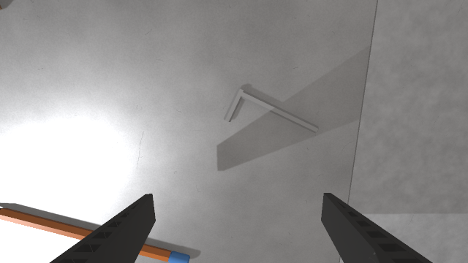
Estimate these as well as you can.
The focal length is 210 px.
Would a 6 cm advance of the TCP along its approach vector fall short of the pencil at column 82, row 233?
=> no
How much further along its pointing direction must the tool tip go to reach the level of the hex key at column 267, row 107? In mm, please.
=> ~26 mm
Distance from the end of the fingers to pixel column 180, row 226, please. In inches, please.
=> ~2.5 in
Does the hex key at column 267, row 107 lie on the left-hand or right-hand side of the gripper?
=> right
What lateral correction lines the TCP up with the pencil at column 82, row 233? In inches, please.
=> left by 4.3 in
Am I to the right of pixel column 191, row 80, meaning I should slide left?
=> yes
